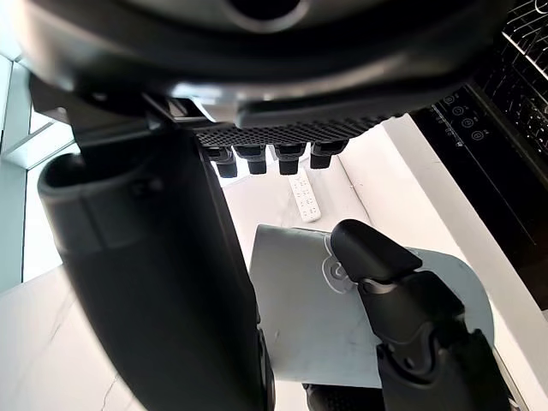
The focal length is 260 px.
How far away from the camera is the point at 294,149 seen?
11.1 cm

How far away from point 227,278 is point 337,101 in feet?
0.152

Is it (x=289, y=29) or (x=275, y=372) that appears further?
(x=275, y=372)

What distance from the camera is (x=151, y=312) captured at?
0.052m

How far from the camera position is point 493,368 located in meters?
0.076

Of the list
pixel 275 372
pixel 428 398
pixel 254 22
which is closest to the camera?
pixel 254 22

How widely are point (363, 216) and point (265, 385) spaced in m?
0.845

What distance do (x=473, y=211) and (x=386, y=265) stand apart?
29.8 centimetres

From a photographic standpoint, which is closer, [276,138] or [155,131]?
[155,131]

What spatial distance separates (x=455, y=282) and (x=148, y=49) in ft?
0.522

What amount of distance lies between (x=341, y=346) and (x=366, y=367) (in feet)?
0.046

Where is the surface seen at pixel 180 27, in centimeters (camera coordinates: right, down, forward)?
(-1.5, -2.7, 3.9)

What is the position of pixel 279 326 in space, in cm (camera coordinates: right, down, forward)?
(0.1, 5.2, 11.4)

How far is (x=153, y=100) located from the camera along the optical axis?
0.158 ft

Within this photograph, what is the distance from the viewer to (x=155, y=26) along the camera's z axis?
38mm

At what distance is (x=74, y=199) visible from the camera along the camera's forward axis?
44 millimetres

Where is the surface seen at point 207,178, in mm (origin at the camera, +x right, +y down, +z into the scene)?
(-16, -7, 60)

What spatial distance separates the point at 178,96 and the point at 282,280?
0.084 meters

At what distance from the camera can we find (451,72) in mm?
49

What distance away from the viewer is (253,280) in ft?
0.364

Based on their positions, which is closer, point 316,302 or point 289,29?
point 289,29

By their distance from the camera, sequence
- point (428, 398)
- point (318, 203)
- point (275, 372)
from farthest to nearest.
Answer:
1. point (318, 203)
2. point (275, 372)
3. point (428, 398)

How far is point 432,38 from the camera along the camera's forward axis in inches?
1.69
